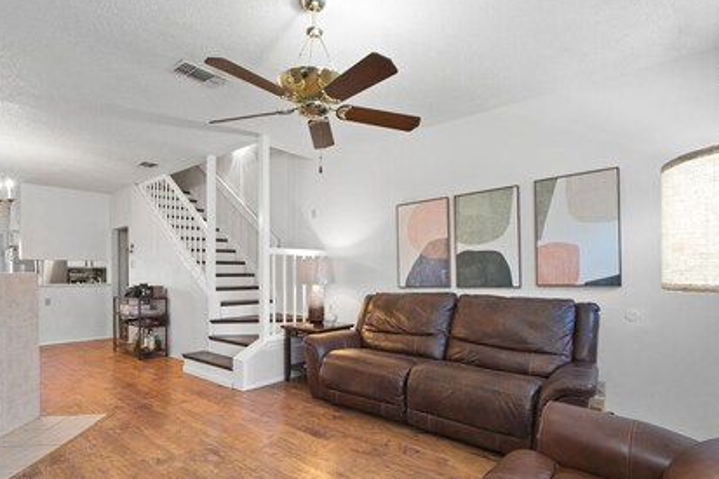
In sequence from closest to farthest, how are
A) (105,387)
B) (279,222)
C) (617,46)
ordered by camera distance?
(617,46)
(105,387)
(279,222)

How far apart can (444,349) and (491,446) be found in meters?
0.95

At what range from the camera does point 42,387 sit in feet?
12.9

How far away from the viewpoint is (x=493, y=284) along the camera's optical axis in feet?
11.5

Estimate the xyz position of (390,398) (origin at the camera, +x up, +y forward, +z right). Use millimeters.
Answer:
(-1222, 2932, 238)

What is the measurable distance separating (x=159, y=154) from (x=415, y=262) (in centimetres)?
343

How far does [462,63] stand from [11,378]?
4.03 m

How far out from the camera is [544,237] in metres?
3.25

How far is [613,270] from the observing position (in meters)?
2.94

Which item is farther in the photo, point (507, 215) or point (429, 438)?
point (507, 215)

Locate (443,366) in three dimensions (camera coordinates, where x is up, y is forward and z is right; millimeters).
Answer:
(-965, 2898, 625)

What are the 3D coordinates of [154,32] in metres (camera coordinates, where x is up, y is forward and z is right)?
(1.22, 2.42, -1.23)

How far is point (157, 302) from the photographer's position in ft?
18.7

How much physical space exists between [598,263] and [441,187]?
1.52 m

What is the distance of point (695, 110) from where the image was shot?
273 cm

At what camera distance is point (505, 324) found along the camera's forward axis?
303 cm

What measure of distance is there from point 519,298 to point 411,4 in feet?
7.22

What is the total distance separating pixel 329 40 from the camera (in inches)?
99.3

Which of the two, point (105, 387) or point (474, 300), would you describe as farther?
point (105, 387)

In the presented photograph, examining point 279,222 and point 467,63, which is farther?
point 279,222

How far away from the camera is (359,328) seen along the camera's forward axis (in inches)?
152

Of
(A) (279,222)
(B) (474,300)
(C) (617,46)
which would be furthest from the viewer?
(A) (279,222)

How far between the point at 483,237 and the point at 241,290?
332 cm
